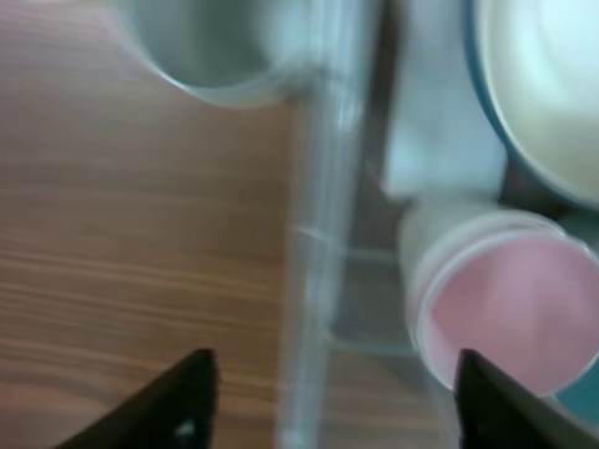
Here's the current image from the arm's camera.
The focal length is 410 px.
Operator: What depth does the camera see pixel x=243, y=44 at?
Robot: about 0.225 m
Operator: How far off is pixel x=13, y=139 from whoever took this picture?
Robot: about 0.254 m
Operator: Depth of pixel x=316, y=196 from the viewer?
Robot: about 0.251 m
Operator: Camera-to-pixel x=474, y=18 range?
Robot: about 0.207 m
